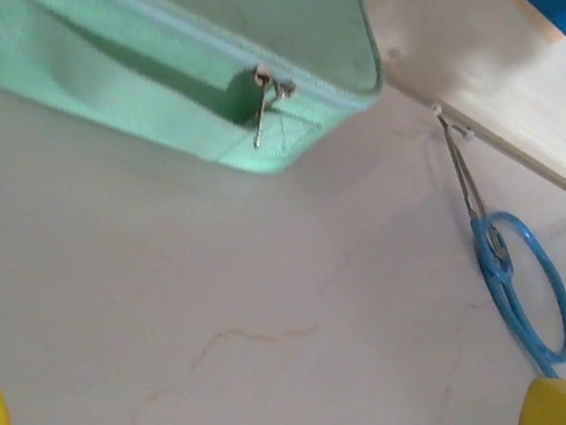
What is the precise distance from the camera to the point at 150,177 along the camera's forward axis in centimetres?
28.4

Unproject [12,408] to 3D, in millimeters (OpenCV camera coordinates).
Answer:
(-104, 75, 190)

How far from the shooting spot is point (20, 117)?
0.815 ft

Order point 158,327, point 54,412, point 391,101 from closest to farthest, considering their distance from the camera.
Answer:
point 54,412, point 158,327, point 391,101

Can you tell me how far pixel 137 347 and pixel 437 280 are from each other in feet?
0.88

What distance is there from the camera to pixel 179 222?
0.925 feet

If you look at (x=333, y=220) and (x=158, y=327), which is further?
(x=333, y=220)

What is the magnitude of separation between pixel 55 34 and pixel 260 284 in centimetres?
16.8

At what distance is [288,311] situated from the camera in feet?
0.99

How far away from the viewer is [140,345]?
235 millimetres

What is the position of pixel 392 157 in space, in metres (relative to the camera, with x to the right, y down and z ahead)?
(0.098, -0.049, 0.467)

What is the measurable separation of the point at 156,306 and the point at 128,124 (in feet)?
0.32

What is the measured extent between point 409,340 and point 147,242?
0.663 ft

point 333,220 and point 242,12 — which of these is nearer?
point 242,12

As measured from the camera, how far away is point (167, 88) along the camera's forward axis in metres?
0.24

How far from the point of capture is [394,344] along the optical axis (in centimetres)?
35.0

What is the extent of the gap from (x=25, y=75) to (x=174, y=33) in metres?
0.08

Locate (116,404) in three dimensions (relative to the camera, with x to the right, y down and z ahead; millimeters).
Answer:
(-71, 83, 216)

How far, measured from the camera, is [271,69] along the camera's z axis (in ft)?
0.83

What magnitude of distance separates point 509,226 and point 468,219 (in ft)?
0.25

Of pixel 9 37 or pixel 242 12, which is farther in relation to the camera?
pixel 242 12

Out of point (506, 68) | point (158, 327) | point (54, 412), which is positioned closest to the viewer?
point (54, 412)

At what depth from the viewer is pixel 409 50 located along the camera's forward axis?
1.790ft
